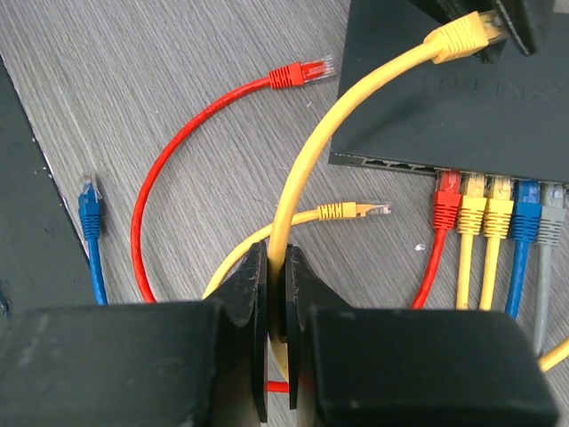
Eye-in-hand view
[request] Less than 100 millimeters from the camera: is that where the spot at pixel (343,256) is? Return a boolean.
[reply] false
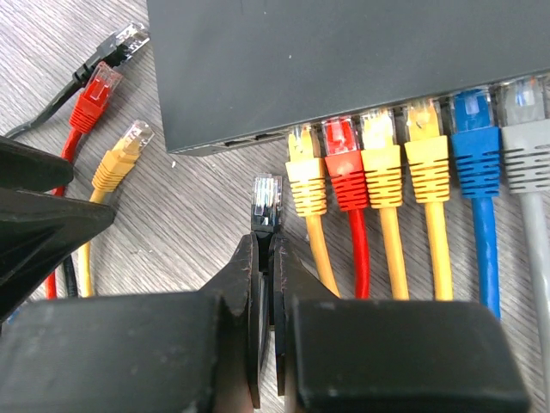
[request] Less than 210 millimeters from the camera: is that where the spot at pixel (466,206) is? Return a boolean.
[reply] true
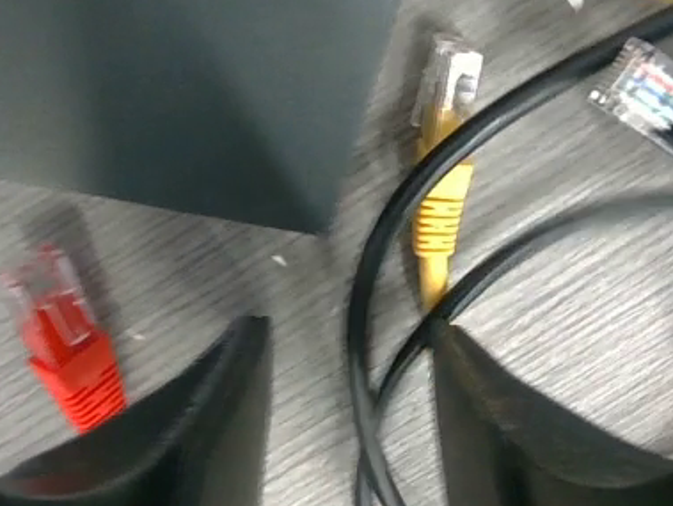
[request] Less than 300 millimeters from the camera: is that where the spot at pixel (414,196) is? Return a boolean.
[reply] true
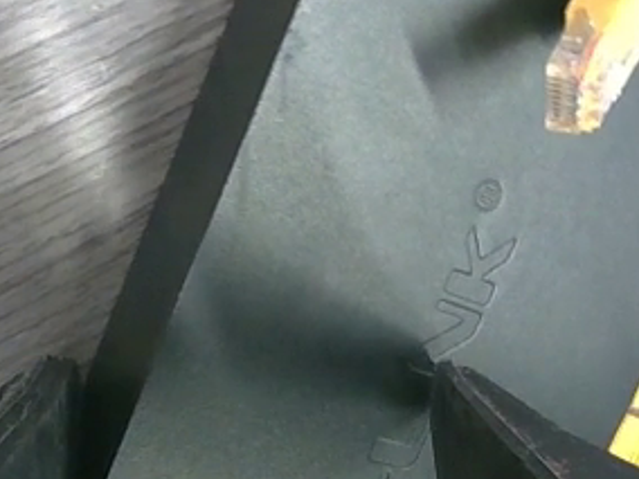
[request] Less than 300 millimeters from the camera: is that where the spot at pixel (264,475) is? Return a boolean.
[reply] true
